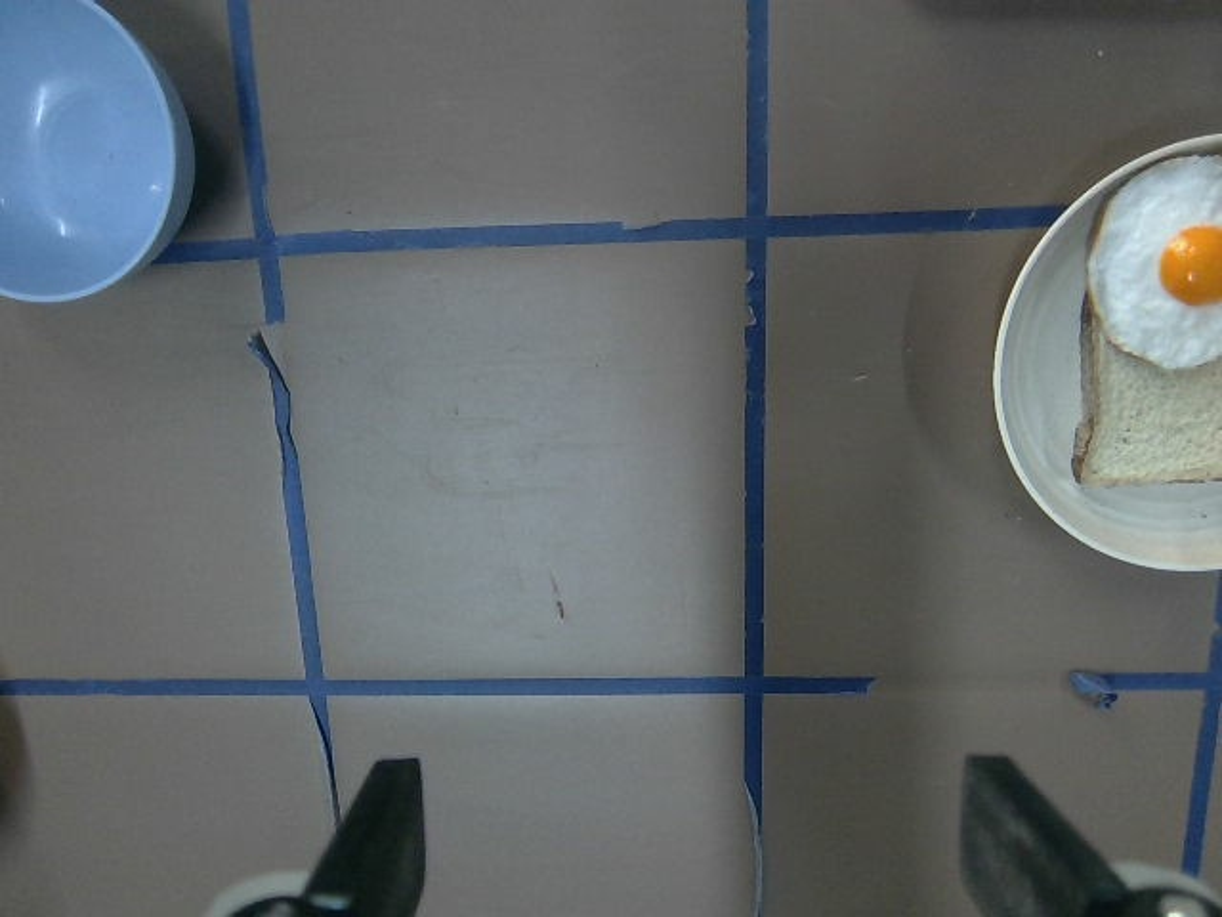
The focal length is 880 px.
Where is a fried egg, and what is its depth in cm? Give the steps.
Location: (1165, 277)
Opposite edges: (1154, 165), (1154, 362)
Apparent span = 362 - 165 = 197 px
Physical span ≈ 8.7 cm
Depth = focal length · physical span / apparent span = 880 · 8.7 / 197 = 38.9 cm
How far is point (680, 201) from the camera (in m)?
0.428
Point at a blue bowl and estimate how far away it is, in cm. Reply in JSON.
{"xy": [79, 144], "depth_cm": 43.4}
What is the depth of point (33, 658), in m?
0.505
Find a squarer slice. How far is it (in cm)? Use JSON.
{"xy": [1154, 419], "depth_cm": 41.9}
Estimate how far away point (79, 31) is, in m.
0.405
